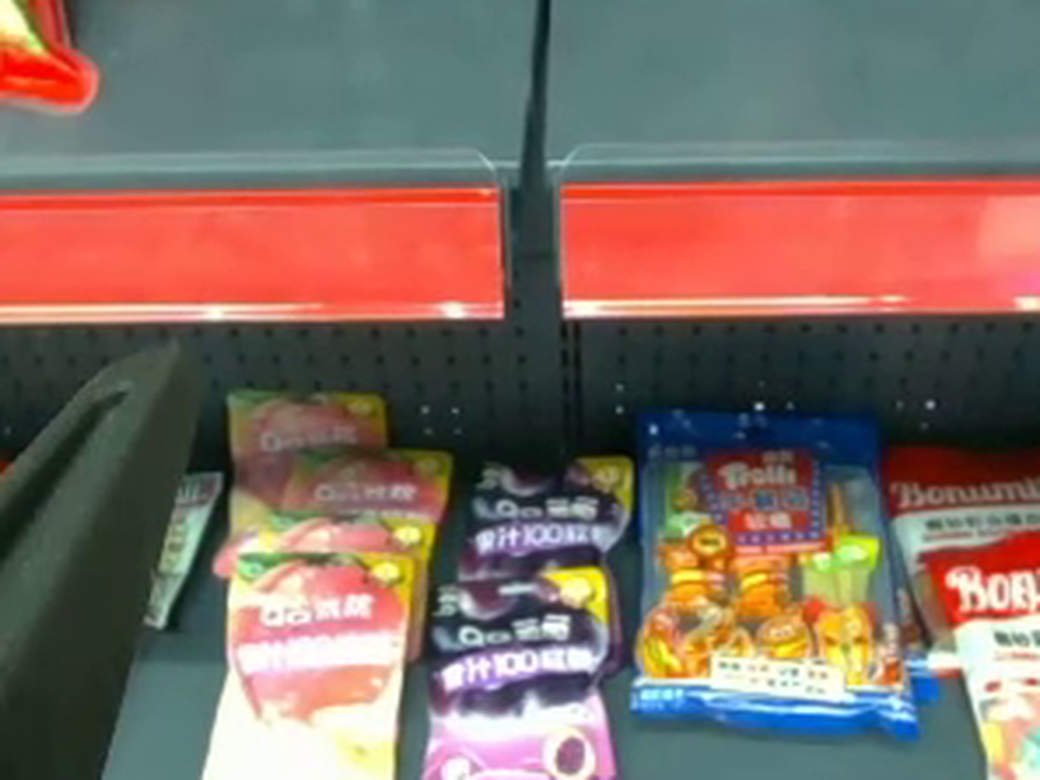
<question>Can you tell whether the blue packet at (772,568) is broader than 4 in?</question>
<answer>yes</answer>
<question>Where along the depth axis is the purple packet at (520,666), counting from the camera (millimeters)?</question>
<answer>674 mm</answer>
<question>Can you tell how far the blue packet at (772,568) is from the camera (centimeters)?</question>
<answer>69.7 cm</answer>
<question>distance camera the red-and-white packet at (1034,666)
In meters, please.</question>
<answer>0.651 m</answer>
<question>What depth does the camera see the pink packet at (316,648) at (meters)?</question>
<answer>0.668 m</answer>
